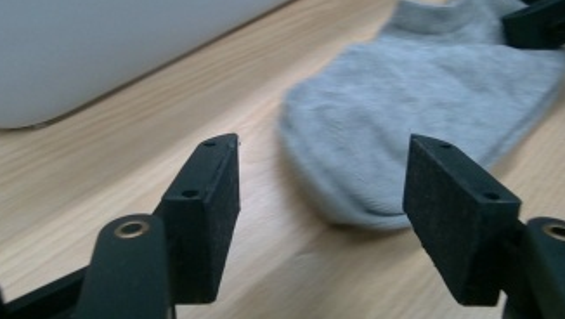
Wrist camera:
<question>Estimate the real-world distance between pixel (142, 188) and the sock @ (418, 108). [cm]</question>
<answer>Approximately 11.4 centimetres.</answer>
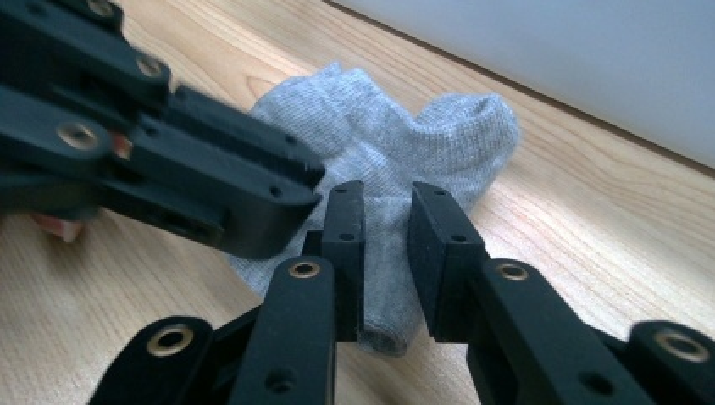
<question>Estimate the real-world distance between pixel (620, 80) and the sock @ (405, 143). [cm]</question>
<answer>Approximately 8.5 centimetres.</answer>
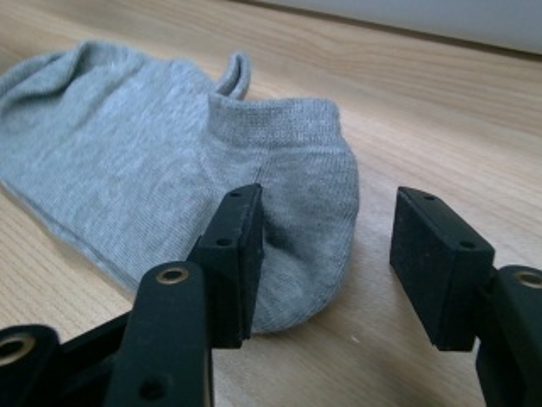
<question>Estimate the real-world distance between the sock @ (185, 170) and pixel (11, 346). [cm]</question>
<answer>Approximately 6.6 centimetres.</answer>
